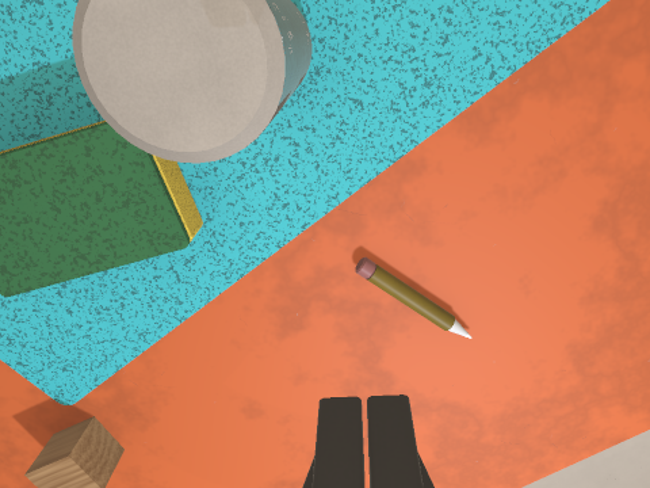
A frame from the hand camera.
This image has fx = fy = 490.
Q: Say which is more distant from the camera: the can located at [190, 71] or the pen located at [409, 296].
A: the pen
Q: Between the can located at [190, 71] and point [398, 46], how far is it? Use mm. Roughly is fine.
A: Just about 150 millimetres.
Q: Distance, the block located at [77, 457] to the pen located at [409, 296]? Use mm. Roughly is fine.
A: Best guess: 231 millimetres.
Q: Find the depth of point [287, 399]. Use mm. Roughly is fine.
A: Point [287, 399] sits about 336 millimetres away.
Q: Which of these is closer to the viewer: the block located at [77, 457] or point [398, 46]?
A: It's point [398, 46].
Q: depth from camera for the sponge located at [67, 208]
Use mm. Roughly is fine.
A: Its depth is about 250 millimetres.
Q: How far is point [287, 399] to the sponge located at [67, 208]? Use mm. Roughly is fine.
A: Close to 181 millimetres.
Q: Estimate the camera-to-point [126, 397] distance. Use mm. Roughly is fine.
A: Estimated at 339 millimetres.
